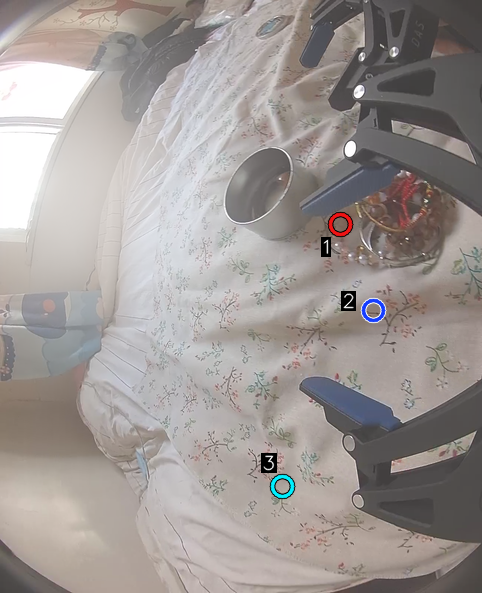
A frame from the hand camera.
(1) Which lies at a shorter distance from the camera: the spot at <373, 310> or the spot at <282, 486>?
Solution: The spot at <373, 310> is the nearer one.
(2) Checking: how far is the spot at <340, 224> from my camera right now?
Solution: Depth: 19.4 centimeters.
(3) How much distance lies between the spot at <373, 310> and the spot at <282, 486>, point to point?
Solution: Roughly 20.7 centimeters in a straight line.
